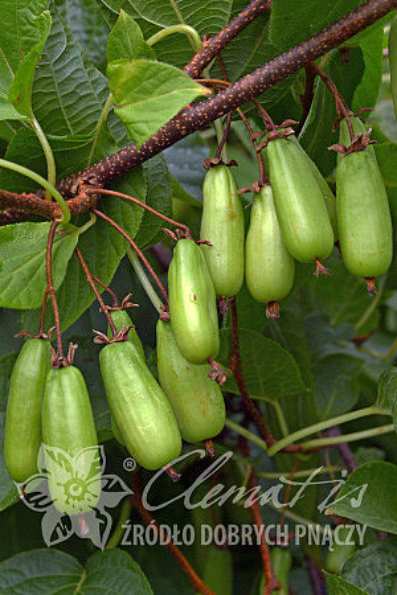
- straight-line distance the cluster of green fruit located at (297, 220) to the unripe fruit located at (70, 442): 0.083 meters
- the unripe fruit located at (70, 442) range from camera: 0.255 meters
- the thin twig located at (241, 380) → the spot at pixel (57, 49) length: 0.120 meters
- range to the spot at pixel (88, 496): 0.260 meters
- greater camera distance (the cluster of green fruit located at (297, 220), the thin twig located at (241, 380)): the thin twig
